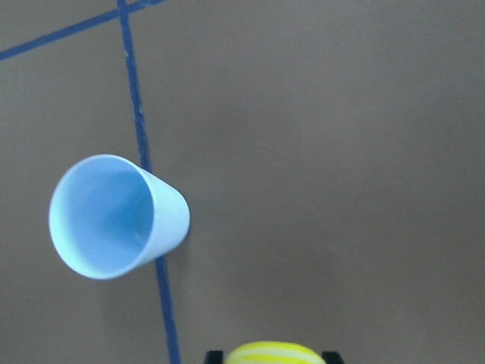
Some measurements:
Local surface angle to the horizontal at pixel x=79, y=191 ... 83°
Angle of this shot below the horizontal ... 75°
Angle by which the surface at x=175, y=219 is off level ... 84°
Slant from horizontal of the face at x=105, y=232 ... 86°
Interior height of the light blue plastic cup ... 8.0 cm
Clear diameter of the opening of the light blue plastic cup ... 7.2 cm
